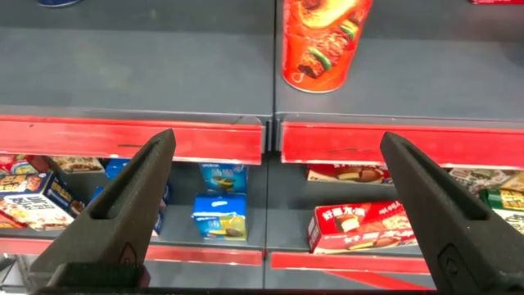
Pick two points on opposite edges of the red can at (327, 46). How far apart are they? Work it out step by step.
Real span ≈ 6.5 cm
Edge pixels: (283, 46), (357, 46)
Span in pixels = 357 − 283 = 74 px
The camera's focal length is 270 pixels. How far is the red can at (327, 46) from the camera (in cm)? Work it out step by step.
Depth = focal length × real span ÷ span in pixels = 270 × 6.5 ÷ 74 = 23.7 cm
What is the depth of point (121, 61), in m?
0.300
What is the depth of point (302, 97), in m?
0.261
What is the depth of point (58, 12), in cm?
36.5
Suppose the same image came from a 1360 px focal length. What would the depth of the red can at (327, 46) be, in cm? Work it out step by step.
Depth = focal length × real span ÷ span in pixels = 1360 × 6.5 ÷ 74 = 119.5 cm
